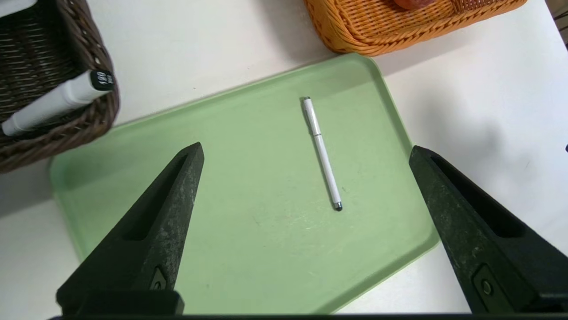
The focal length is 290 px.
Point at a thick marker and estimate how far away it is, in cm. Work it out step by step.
Position in the image: (53, 104)
Edge pixels: (51, 90), (64, 114)
Apparent size = √((64 − 51)² + (114 − 90)²) = 27 px
True size ≈ 1.8 cm
Distance from the camera = focal length × true size ÷ apparent size = 290 × 1.8 ÷ 27 = 19.3 cm
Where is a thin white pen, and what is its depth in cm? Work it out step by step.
Position in the image: (321, 153)
Edge pixels: (304, 97), (338, 210)
Apparent size = √((338 − 304)² + (210 − 97)²) = 118 px
True size ≈ 13.9 cm
Distance from the camera = focal length × true size ÷ apparent size = 290 × 13.9 ÷ 118 = 34.2 cm
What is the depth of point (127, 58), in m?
0.302
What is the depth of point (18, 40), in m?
0.266
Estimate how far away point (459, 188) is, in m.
0.096
